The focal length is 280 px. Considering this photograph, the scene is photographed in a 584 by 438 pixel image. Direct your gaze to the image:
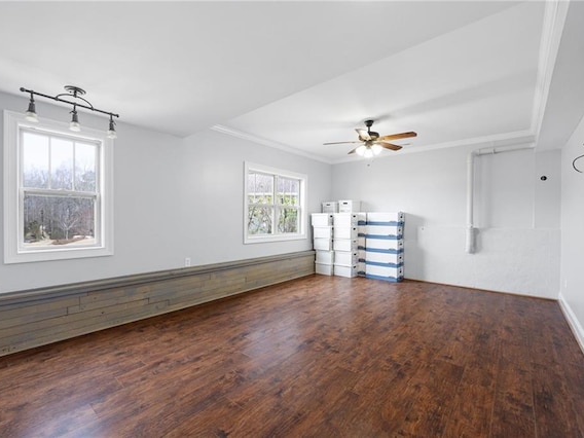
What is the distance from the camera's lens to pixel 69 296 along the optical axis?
289 cm

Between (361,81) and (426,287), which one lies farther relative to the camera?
(426,287)

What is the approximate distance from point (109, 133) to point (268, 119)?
7.13 feet

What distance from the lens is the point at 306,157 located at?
6.33 metres

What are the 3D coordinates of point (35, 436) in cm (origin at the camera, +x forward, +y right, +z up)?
(158, -148, -125)

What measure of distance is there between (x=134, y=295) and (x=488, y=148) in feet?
19.6

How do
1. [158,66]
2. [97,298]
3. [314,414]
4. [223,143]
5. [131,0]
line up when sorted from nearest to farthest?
[131,0] < [314,414] < [158,66] < [97,298] < [223,143]

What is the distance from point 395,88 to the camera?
3.14 m

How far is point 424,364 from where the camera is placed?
98.1 inches

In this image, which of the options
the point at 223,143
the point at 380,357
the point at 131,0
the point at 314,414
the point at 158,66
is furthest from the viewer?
the point at 223,143

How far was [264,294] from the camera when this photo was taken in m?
4.68

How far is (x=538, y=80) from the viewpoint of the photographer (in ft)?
9.73

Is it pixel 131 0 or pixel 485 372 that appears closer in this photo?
pixel 131 0

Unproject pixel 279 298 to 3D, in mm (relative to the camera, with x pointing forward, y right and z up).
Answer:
(4441, -210, -1248)

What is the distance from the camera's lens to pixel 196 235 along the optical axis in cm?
415

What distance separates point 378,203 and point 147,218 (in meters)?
4.70

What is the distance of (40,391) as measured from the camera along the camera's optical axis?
6.56 ft

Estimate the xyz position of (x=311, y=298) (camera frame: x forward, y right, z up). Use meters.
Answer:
(4.45, 0.29, -1.24)

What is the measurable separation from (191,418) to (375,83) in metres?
3.32

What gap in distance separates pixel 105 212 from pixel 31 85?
4.47ft

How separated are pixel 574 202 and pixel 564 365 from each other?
2098mm

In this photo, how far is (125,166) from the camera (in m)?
3.38

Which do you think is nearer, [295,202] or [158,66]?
[158,66]
